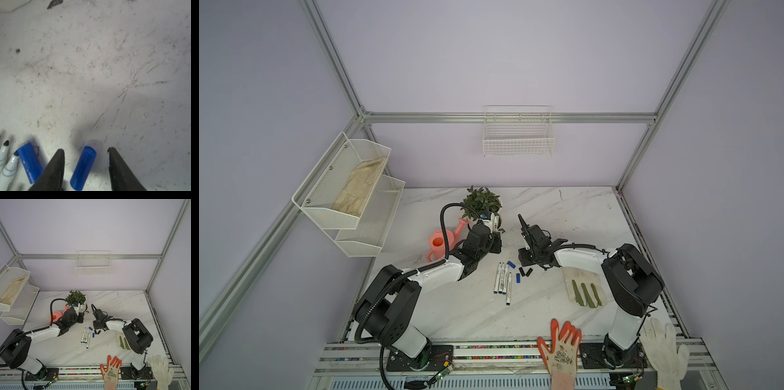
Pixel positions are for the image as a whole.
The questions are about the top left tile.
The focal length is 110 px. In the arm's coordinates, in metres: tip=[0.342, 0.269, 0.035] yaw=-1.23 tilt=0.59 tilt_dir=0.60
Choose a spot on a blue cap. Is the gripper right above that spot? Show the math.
Blue cap: at (83, 166)
Going straight down, the gripper lands at: (85, 150)
Offset right in the picture ≈ -0.002 m
Offset up in the picture ≈ -0.013 m
Picture right, in the arm's axes = (cos(yaw), sin(yaw)) = (cos(-1.23), sin(-1.23)) = (0.334, -0.942)
Picture up, in the arm's axes = (-sin(yaw), cos(yaw)) = (0.942, 0.334)
Move = offset right × picture right + offset up × picture up = -0.002 × (0.334, -0.942) + (-0.013) × (0.942, 0.334) = (-0.013, -0.002) m
New position = tip + move = (0.342, 0.269) + (-0.013, -0.002) = (0.329, 0.267) m
Distance to move = √((-0.013)² + (-0.002)²) = 0.013 m
Lined up (within 0.02 m)? 0.013 < 0.02, so yes
